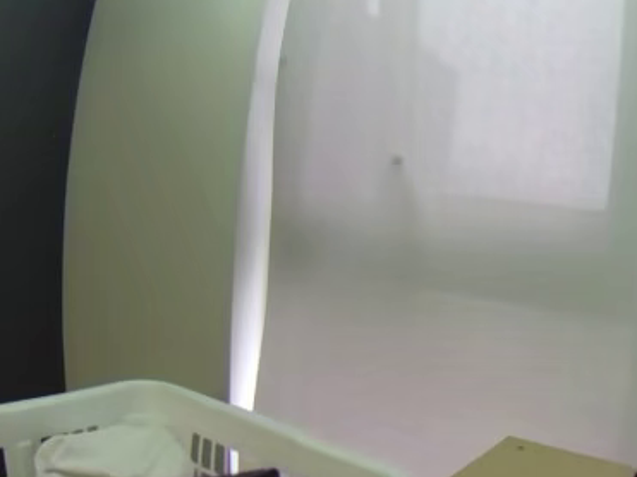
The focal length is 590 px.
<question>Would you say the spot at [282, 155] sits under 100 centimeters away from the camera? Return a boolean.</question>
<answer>True</answer>
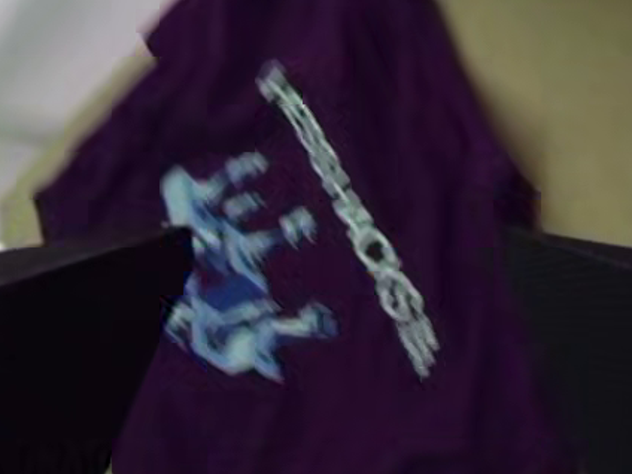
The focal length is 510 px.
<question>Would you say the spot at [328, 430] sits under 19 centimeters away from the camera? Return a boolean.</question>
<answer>False</answer>
